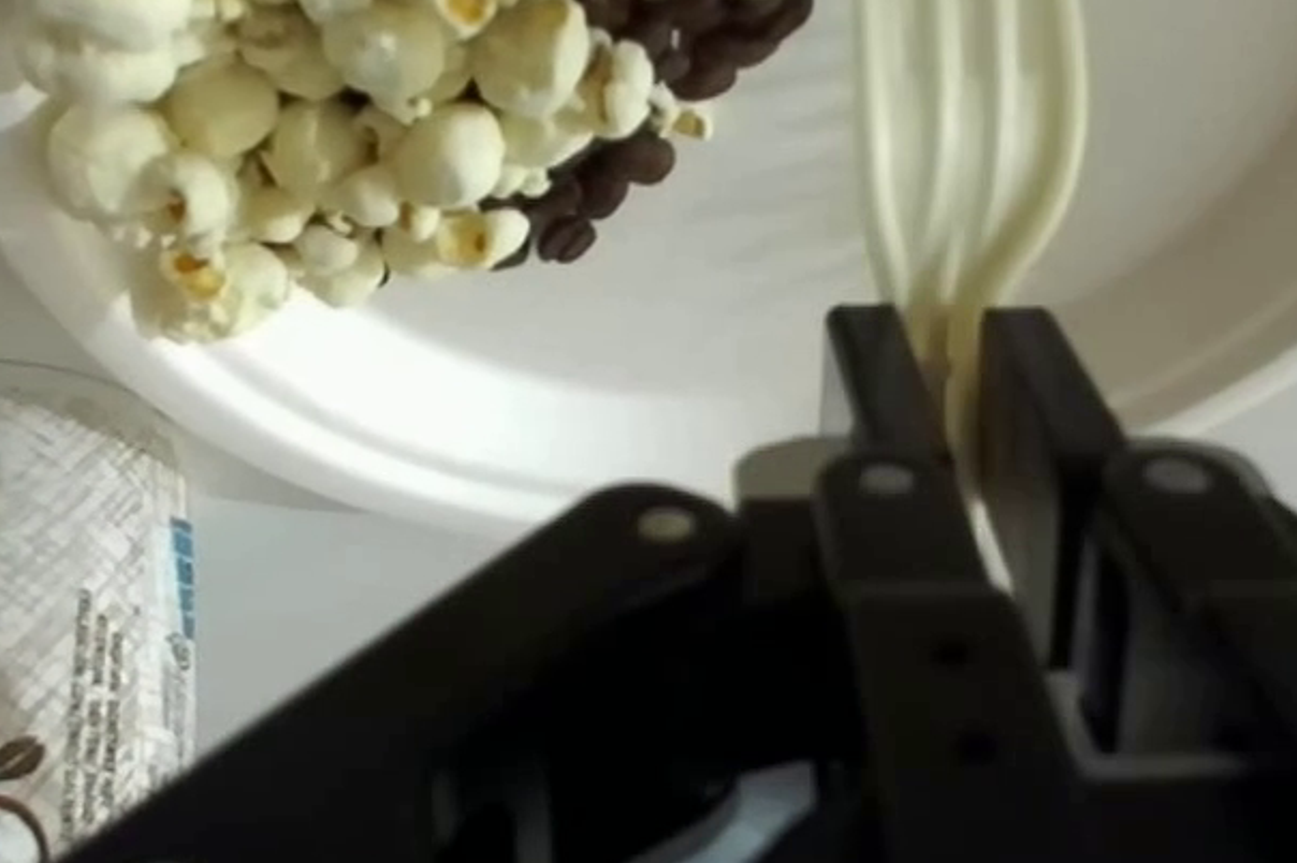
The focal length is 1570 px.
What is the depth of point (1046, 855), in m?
0.078
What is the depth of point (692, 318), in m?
0.270
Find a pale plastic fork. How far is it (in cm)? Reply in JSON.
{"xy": [965, 61], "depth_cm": 17.0}
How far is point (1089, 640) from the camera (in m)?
0.132
